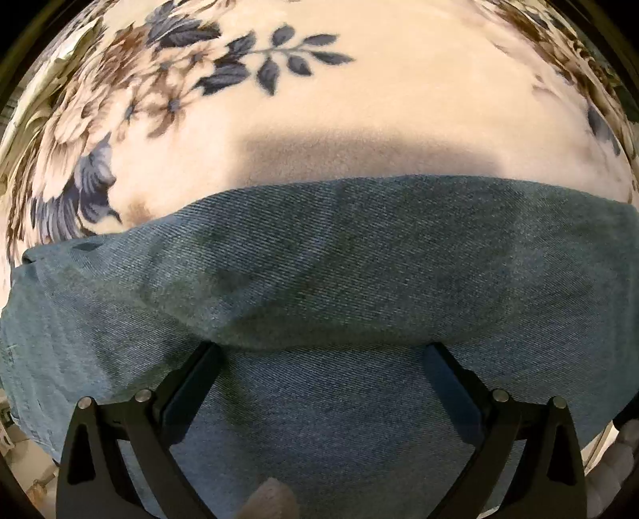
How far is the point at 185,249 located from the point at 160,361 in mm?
65

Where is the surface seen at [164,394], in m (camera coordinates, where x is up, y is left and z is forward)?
(-0.042, 0.053, 0.062)

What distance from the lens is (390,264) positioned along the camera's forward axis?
0.092m

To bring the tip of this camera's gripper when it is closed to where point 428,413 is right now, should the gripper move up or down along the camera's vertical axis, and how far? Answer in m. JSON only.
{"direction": "down", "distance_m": 0.041}

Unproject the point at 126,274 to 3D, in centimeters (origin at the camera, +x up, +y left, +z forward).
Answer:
(-0.2, 8.4, 8.1)

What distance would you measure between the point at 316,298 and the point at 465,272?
0.213ft

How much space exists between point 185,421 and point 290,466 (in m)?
0.080

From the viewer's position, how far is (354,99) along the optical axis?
97 millimetres

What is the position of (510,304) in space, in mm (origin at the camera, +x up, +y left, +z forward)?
(-18, -95, 98)

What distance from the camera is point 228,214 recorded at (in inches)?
3.24

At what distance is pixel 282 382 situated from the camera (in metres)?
0.102

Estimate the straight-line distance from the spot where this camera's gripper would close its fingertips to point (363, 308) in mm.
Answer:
45

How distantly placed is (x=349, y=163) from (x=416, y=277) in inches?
2.20

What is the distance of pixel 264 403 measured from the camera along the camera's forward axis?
103 mm

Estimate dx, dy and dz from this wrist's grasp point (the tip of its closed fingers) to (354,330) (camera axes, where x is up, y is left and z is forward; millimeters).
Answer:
(11, -13, -34)

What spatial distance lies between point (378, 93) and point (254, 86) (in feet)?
0.205

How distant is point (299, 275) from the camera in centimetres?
8.8

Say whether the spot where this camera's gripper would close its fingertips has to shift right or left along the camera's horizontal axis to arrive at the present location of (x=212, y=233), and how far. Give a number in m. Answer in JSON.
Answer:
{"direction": "left", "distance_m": 0.039}

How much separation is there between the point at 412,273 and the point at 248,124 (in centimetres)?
9.9

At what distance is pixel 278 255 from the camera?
86mm

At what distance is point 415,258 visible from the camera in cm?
9.2

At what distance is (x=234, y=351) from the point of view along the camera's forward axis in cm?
10.1
